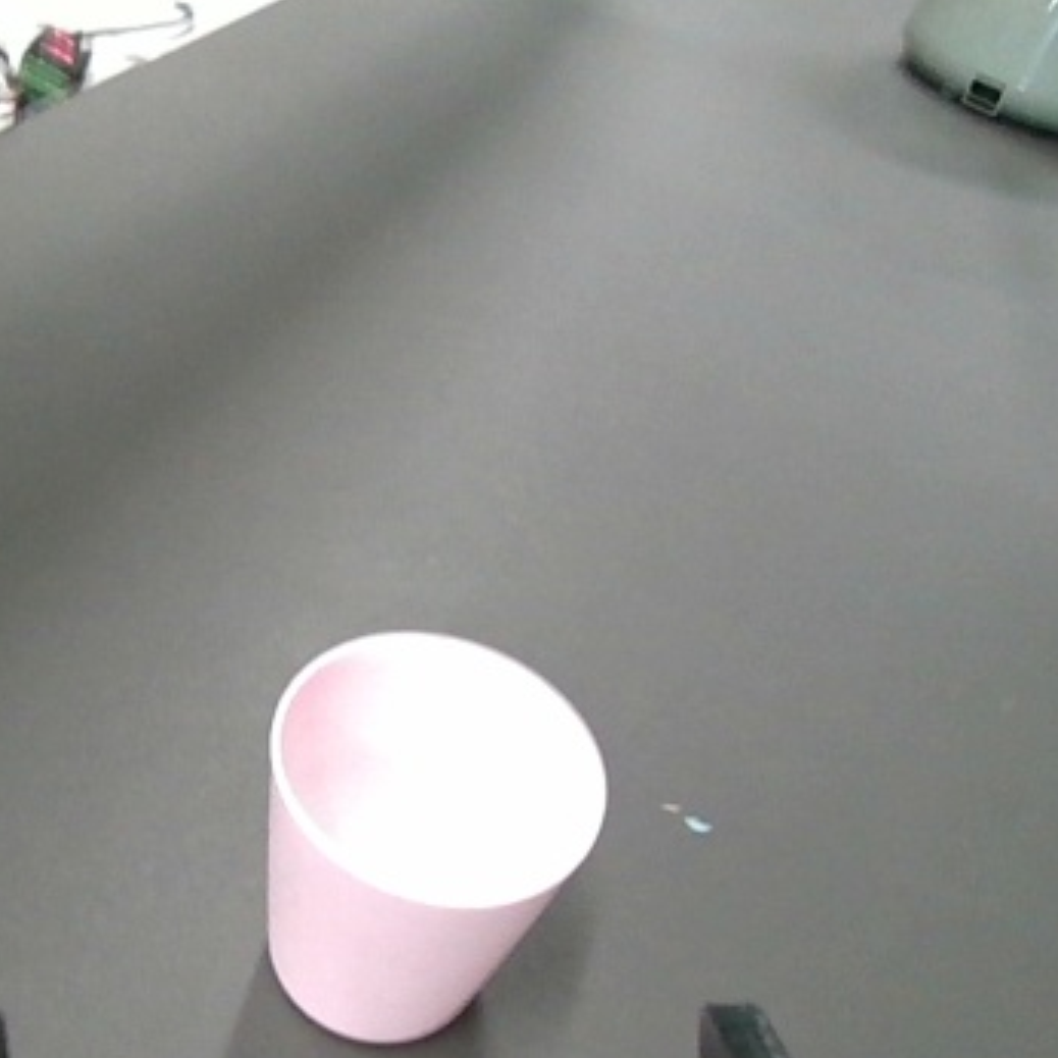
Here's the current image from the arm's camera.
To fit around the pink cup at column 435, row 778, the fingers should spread seven centimetres.
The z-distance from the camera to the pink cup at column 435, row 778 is thirty centimetres.
